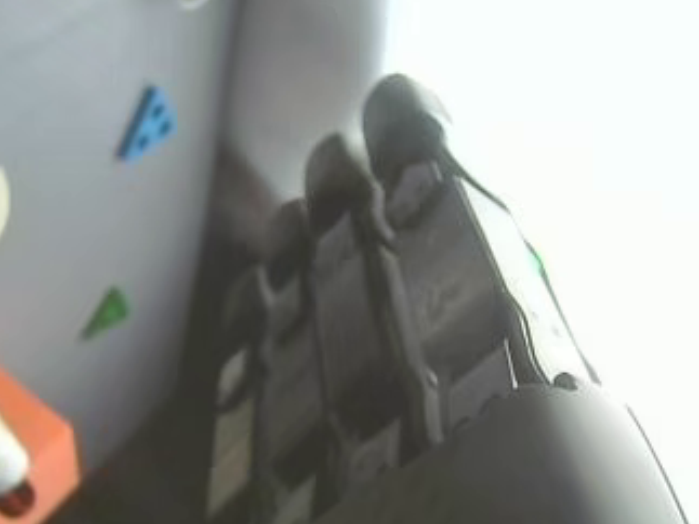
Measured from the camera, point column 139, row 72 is 45.4 centimetres away.
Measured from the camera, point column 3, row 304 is 45.9 centimetres away.
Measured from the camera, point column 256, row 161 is 61.8 centimetres away.
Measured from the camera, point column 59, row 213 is 46.1 centimetres away.
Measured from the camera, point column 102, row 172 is 48.0 centimetres away.
